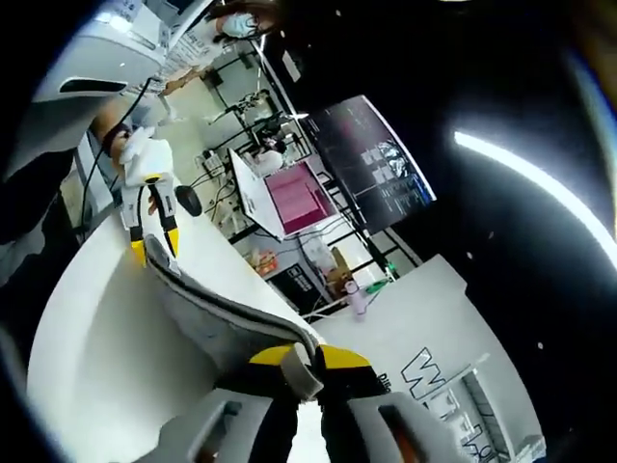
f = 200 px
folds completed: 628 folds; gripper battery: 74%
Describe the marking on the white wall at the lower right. large dark lettering
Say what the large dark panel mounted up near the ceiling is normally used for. displaying images or information
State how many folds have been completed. 628 folds
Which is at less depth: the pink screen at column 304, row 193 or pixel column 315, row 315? The pink screen at column 304, row 193.
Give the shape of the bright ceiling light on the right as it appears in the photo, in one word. curved
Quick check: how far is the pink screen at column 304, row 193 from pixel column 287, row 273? 1.602 m.
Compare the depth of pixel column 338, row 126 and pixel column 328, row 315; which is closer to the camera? Pixel column 338, row 126.
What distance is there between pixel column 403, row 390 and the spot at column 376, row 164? 2.522 m.
